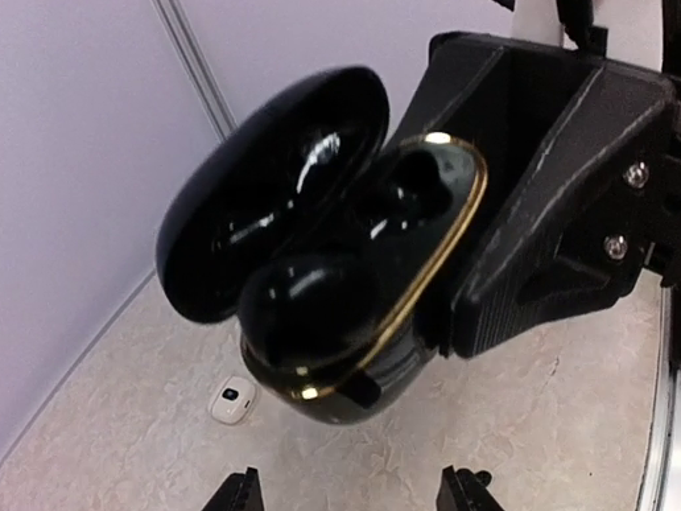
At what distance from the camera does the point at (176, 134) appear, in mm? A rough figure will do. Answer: Around 772 mm
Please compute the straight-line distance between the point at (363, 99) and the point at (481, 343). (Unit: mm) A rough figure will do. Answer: Around 48 mm
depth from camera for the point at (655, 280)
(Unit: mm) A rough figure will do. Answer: Around 409 mm
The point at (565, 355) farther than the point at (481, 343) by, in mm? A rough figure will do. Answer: Around 312 mm
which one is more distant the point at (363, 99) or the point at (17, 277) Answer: The point at (17, 277)
